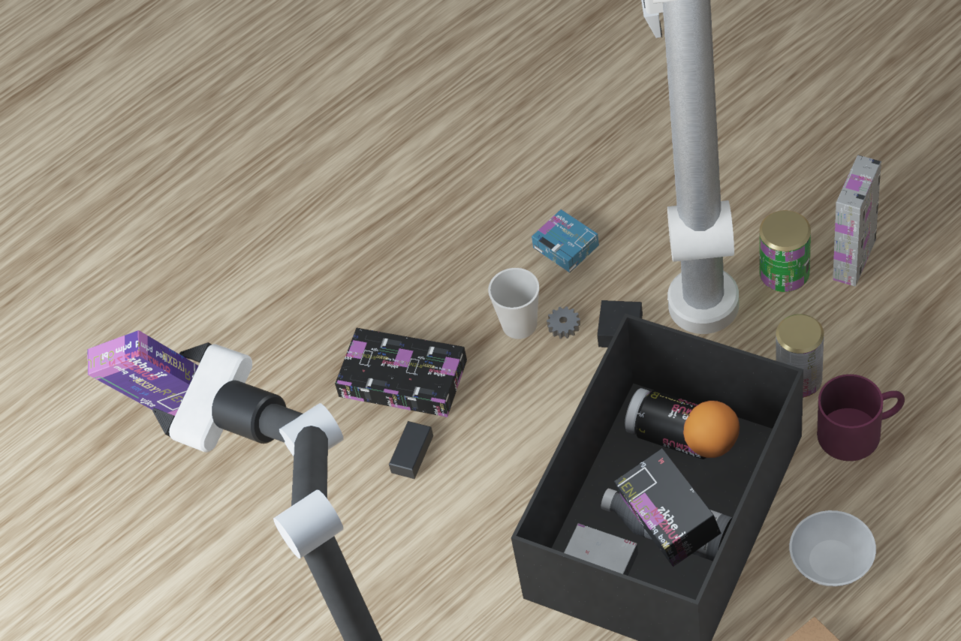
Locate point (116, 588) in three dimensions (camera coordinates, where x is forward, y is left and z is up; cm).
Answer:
(297.2, 50.9, -37.6)

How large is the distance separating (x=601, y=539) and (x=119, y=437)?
741 mm

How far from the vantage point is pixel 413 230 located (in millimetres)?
3279

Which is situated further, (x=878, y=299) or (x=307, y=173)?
(x=307, y=173)

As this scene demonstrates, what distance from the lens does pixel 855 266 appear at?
308.8 centimetres

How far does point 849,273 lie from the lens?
3.108 m

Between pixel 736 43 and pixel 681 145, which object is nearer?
pixel 681 145

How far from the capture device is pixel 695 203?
114.72 inches

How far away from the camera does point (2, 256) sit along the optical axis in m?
3.340

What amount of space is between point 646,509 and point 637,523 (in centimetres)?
8.4

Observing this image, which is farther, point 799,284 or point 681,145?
point 799,284

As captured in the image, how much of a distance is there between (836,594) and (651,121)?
0.874m

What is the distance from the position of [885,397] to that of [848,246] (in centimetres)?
25.1

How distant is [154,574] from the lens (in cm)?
297.9

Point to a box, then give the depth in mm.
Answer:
(565,240), 3197 mm

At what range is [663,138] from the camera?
3.329m

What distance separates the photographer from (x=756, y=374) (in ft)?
9.530

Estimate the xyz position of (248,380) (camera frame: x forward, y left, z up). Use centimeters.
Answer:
(315.1, 34.5, -9.0)
